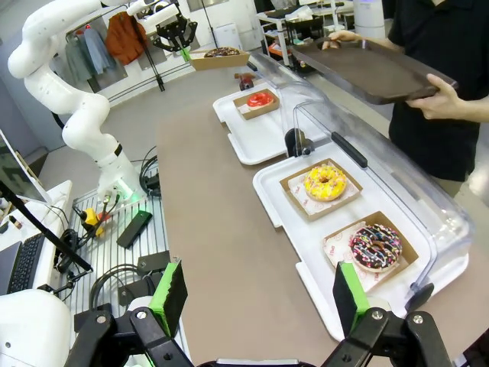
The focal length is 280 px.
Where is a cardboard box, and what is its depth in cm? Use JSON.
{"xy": [340, 202], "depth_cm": 55.7}
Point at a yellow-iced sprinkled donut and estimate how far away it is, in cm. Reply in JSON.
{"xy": [325, 183], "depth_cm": 59.2}
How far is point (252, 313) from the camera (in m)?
0.460
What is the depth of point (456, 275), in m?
0.367
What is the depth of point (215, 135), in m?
0.902
